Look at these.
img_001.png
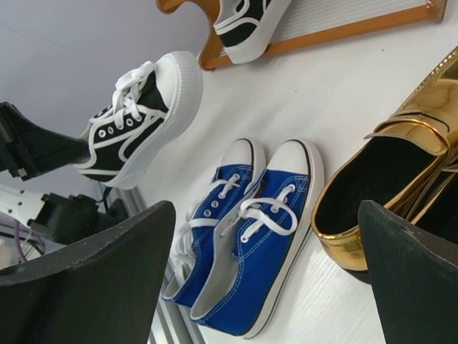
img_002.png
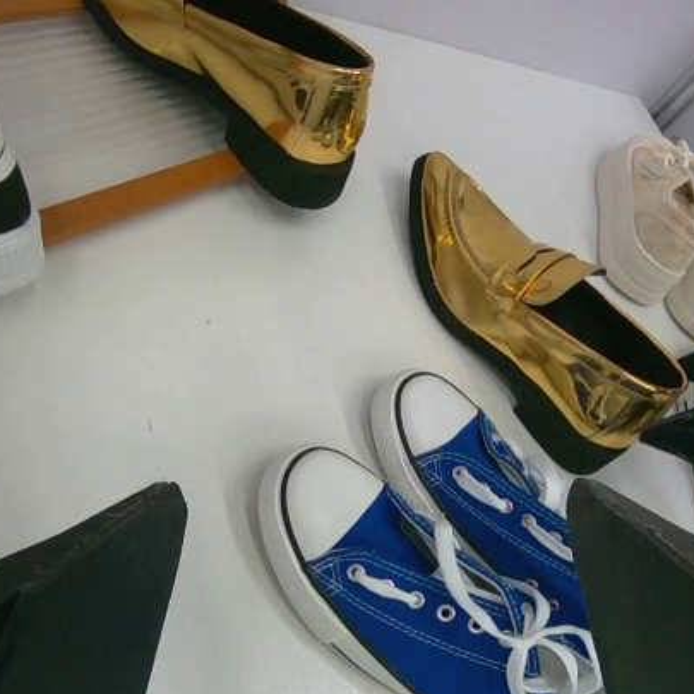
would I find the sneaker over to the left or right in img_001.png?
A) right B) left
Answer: B) left
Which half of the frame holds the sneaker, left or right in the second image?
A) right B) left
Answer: A) right
